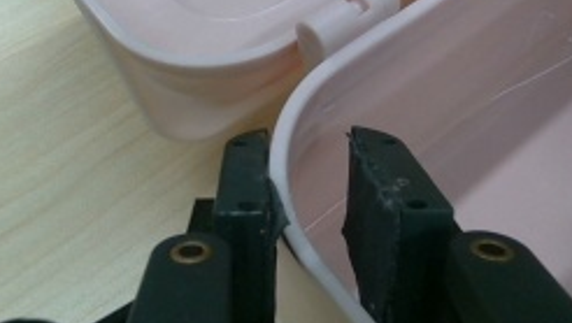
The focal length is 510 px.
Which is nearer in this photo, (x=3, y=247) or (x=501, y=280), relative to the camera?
(x=501, y=280)

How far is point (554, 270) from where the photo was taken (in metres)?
0.208

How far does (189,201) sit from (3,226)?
0.252 ft

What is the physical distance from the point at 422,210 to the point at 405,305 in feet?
0.051

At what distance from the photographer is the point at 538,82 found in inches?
9.48

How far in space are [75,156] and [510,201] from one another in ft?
0.619

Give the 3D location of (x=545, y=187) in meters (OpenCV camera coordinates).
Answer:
(0.112, 0.011, 0.222)

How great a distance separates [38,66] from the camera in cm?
23.6

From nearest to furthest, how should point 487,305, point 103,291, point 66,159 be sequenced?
1. point 487,305
2. point 103,291
3. point 66,159

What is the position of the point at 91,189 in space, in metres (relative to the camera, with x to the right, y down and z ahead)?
(-0.083, 0.012, 0.213)

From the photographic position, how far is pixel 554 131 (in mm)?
232

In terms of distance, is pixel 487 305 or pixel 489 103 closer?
pixel 487 305

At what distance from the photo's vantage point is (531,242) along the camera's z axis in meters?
0.212

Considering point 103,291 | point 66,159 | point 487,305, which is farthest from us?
point 66,159

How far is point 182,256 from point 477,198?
0.176 meters

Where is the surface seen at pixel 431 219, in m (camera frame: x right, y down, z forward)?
(0.021, 0.008, 0.075)

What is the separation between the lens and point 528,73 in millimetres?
238

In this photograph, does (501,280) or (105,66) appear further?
(105,66)

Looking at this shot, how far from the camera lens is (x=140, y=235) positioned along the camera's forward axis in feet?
0.680

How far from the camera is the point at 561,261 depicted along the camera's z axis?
0.688 feet

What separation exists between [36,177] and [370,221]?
17.7 centimetres

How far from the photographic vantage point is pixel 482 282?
63 mm
